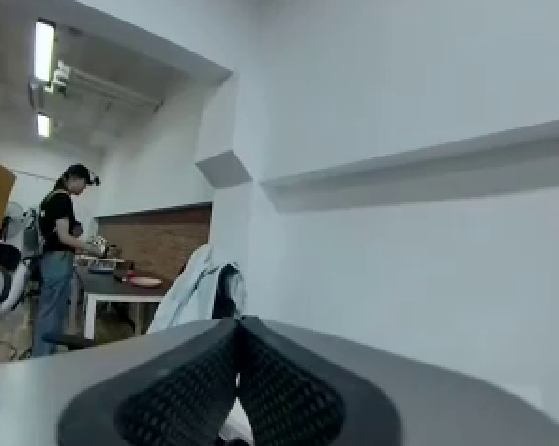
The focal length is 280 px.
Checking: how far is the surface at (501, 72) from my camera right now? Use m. 0.687m
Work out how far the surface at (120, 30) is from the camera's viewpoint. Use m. 1.077m
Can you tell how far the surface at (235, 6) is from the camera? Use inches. 58.1in
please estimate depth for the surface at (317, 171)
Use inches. 48.3in
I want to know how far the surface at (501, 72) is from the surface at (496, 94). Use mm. 79mm
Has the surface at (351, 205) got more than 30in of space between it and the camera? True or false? true
